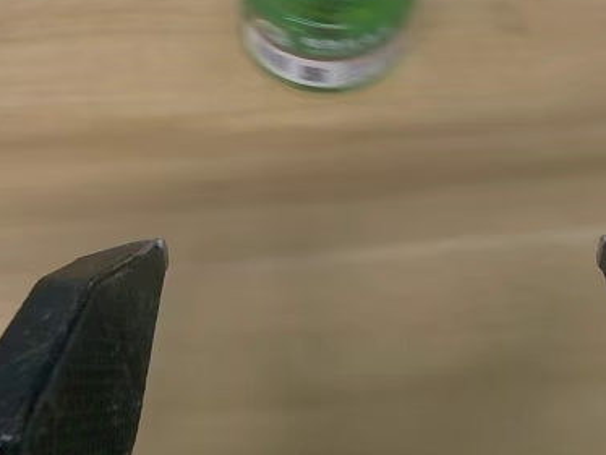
1. How much more depth does pixel <151, 18> have than pixel <313, 327>?
1.7 inches.
2. Checking: how far is pixel <21, 363> from pixel <151, 18>?
5.4 inches.
3. Does the camera see pixel <204, 54> at a greater distance than pixel <341, 387>?
Yep.
4. What's the z-distance of pixel <21, 363> from the camera?
2.6 inches.
